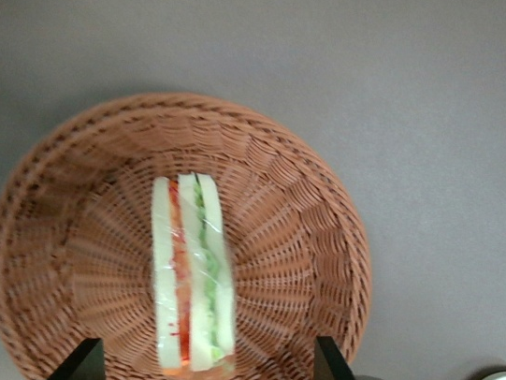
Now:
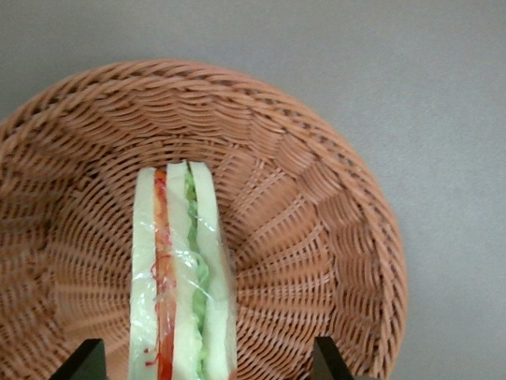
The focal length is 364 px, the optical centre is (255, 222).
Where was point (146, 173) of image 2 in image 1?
[161, 182]
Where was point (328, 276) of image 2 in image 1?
[309, 271]
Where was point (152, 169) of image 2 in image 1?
[166, 179]
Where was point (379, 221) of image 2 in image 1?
[350, 227]
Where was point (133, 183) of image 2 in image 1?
[147, 190]
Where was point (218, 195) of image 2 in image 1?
[220, 202]
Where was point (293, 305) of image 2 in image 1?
[279, 295]
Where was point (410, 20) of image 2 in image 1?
[379, 65]
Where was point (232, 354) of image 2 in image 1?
[234, 329]
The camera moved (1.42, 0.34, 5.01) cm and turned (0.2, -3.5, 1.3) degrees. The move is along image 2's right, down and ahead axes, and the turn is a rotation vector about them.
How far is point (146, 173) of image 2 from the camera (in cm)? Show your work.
In image 1: (161, 182)
Lens distortion: small
Corrected for the turn = (161, 182) rotated by (-0.2, 3.5, -1.3) degrees = (184, 186)
Shift in x = 184 − 146 = 38 px
Pixels from centre = 184 − 255 = -71 px
Depth = (focal length × move right − pixels from centre × move ahead) ÷ shift = (364 × 1.42 − (-71) × 5.01) ÷ 38 = (516.88 − (-355.71)) ÷ 38 = 872.59 ÷ 38 = 23.0 cm
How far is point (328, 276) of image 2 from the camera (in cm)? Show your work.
In image 1: (309, 271)
Lens distortion: small
Corrected for the turn = (309, 271) rotated by (-0.2, 3.5, -1.3) degrees = (333, 271)
Shift in x = 333 − 328 = 5 px, too small to triangulate
Depth by eye ≈ 26.4 cm
